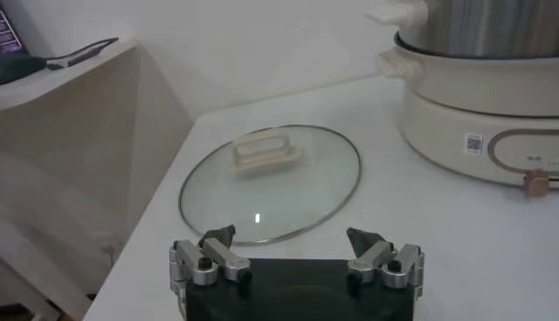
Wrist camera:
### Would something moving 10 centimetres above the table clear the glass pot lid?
Yes.

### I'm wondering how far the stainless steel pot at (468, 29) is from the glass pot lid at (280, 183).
Approximately 28.1 centimetres.

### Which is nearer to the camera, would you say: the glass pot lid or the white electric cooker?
The white electric cooker.

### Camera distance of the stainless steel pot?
Approximately 25.9 centimetres.

